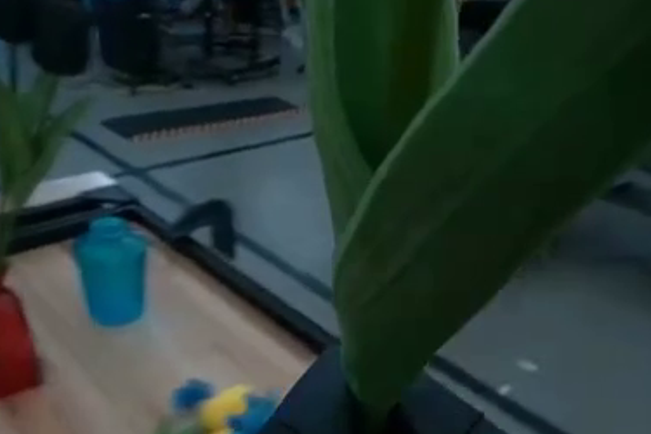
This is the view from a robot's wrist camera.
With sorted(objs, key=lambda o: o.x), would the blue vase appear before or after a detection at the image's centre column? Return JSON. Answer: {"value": "before"}
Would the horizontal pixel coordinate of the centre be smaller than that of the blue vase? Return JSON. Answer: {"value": "no"}
